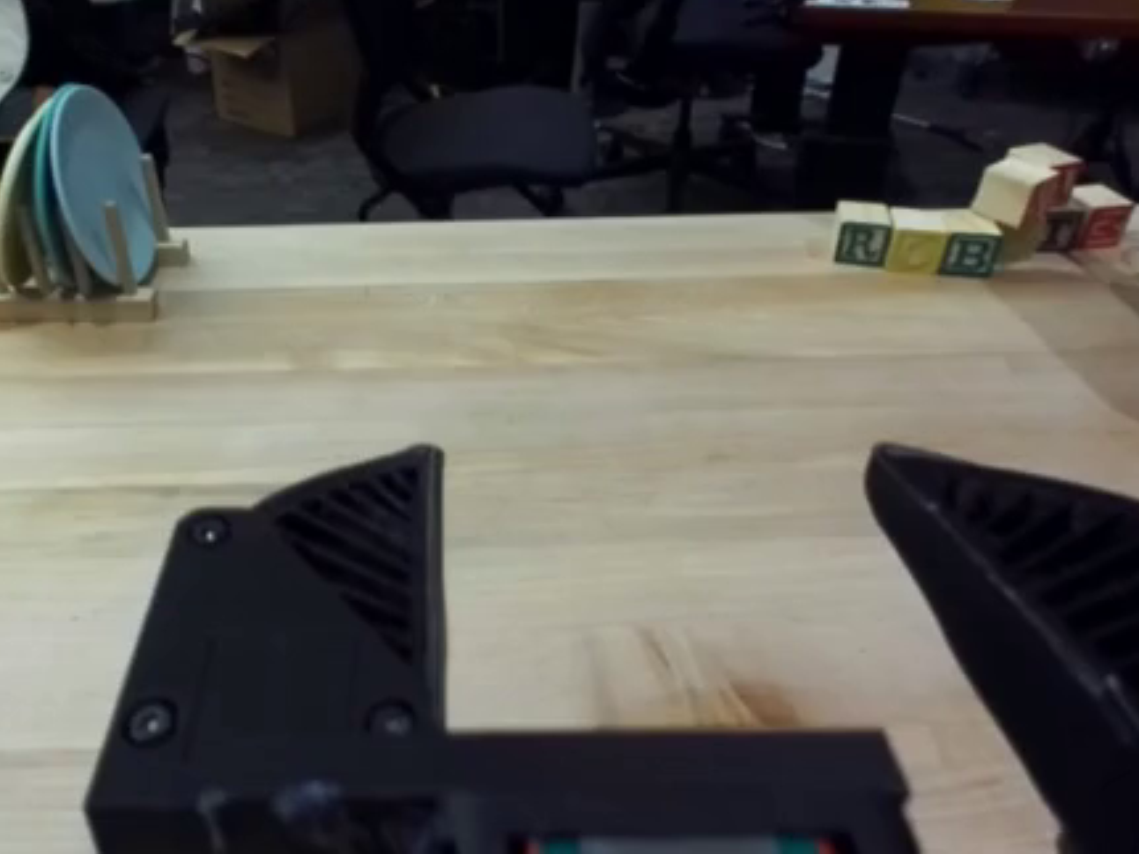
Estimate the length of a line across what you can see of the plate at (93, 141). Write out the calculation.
Physical size: about 11.4 cm
Edge pixels: (83, 88), (115, 283)
Size in the image = sqrt((115 - 83)^2 + (283 - 88)^2) = 198 px
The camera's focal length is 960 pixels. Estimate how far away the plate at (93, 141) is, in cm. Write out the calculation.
Distance from the camera = focal length * physical size / size in the image = 960 * 11.4 / 198 = 55.3 cm
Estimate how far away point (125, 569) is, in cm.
40.8
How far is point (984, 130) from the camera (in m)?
3.054
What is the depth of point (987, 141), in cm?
297.5
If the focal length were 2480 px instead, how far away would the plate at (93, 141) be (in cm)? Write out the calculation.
Distance from the camera = focal length * physical size / size in the image = 2480 * 11.4 / 198 = 142.8 cm
